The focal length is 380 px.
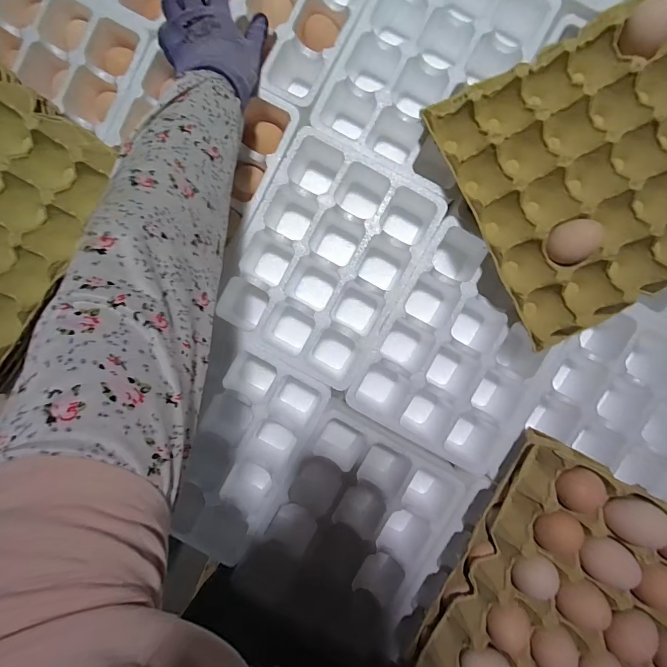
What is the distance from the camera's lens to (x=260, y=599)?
44.5 centimetres

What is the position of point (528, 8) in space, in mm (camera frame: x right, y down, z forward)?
(211, -351, 417)

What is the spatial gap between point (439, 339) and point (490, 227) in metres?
0.13

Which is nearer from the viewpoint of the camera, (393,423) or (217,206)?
(217,206)

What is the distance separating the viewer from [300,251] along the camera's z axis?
0.43 m

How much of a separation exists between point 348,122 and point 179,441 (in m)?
0.44

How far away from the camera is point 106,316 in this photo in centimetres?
21.7

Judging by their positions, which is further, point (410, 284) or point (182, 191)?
point (410, 284)

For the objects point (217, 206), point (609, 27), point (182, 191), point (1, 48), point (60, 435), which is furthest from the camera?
point (1, 48)

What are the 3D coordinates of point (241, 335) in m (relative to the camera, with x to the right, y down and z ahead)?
(-0.104, 0.002, 0.436)

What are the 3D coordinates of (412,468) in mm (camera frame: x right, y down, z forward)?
(90, 154, 441)

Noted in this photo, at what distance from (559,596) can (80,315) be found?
1.538ft

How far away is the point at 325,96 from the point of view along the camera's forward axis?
0.42 metres

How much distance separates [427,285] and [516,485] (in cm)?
24.8

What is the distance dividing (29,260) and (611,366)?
649 millimetres

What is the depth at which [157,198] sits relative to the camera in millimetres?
261

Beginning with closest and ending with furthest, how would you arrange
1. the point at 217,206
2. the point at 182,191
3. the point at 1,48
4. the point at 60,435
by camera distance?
the point at 60,435
the point at 182,191
the point at 217,206
the point at 1,48

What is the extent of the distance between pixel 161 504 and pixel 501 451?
0.38m

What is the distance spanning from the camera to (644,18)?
0.36 metres

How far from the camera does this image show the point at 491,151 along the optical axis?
385 mm

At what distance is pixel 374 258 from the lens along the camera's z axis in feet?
1.60

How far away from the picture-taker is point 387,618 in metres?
0.46
